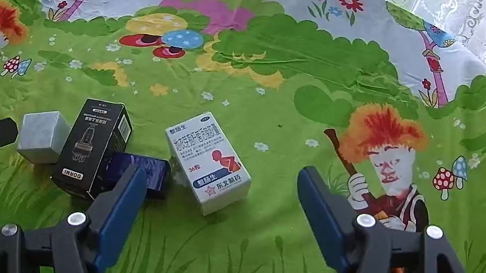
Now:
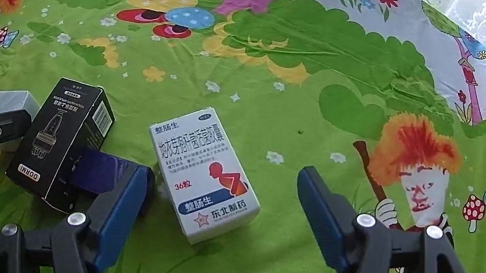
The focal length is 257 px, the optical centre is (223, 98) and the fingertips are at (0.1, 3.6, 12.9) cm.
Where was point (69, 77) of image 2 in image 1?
[92, 98]
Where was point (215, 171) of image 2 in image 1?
[216, 156]
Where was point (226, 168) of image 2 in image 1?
[224, 153]
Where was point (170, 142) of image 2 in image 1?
[182, 139]
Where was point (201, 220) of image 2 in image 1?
[210, 191]
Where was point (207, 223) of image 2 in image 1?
[214, 192]
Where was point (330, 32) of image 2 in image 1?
[301, 41]
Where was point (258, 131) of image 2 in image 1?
[246, 127]
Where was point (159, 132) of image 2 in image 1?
[172, 133]
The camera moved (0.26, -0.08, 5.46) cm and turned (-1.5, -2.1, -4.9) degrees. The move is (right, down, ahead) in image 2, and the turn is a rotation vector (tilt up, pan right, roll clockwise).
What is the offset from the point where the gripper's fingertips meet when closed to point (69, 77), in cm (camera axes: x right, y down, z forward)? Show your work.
In image 1: (92, 98)
Lens distortion: too large to triangulate
Estimated depth ≈ 20.6 cm
Right of the camera ≈ -14.2 cm
Down from the camera ≈ -1.9 cm
Offset = (right, down, depth) − fingertips = (-14.2, -1.9, 20.6) − (0.1, 3.6, 12.9) = (-14.3, -5.5, 7.7) cm
Is that point where the fingertips would close? no
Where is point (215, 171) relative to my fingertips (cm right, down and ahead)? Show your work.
In image 1: (216, 156)
Lens distortion: small
Without the rotation = (216, 156) rotated by (1.5, 2.1, 4.9) degrees = (221, 149)
Disparity in y = 149 − 171 = -22 px
Pixels from centre = 149 − 98 = 51 px
Depth = (focal length × move down − pixels from centre × move ahead) ÷ disparity = (257 × (-0.08) − 51 × 5.46) ÷ (-22) = (-20.56 − 278.46) ÷ (-22) = -299.02 ÷ (-22) = 13.6 cm
Right of the camera = (x − centre x) × depth ÷ focal length = (215 − 223) × 13.6 ÷ 257 = -0.4 cm
Down from the camera = (y − centre y) × depth ÷ focal length = (171 − 98) × 13.6 ÷ 257 = 3.9 cm
Offset = (right, down, depth) − fingertips = (-0.4, 3.9, 13.6) − (0.1, 3.6, 12.9) = (-0.5, 0.3, 0.7) cm
Is that point where the fingertips would close? maybe
